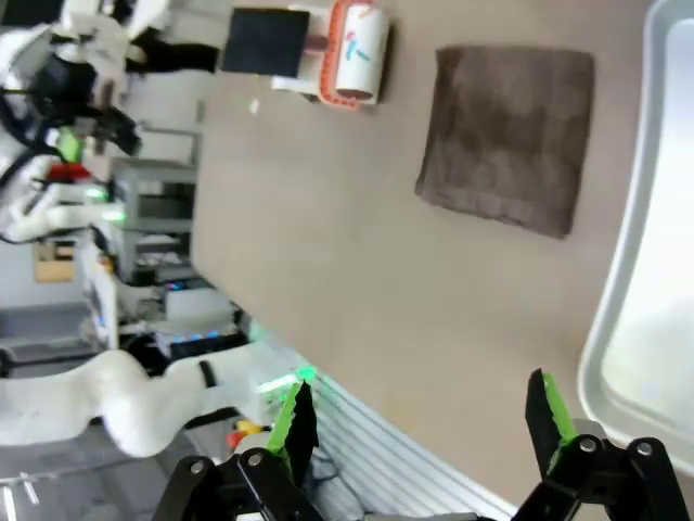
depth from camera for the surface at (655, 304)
23.2cm.
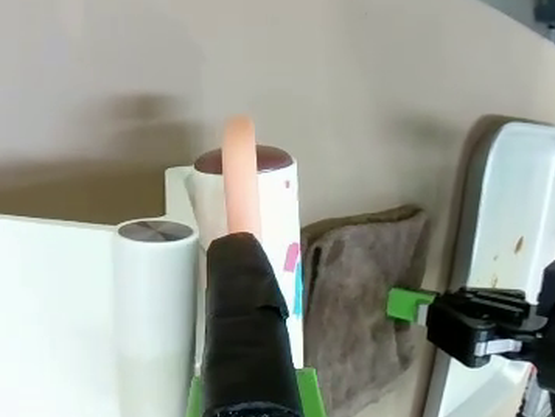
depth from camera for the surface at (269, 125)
30.6cm.
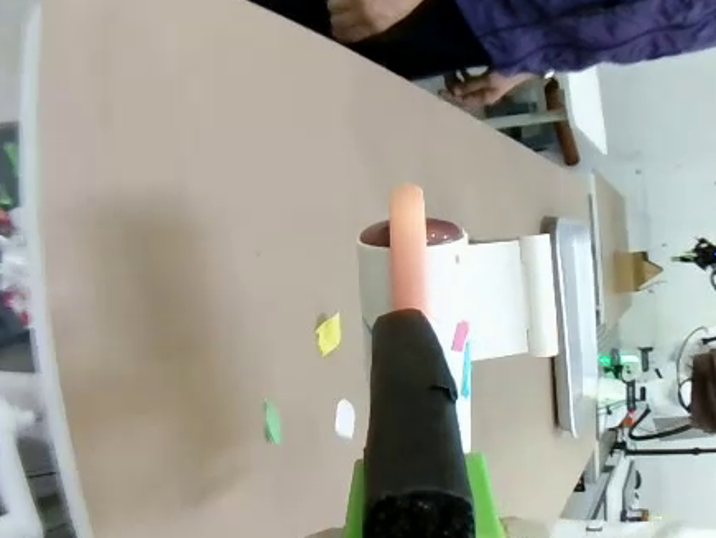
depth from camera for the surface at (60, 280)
21.6cm.
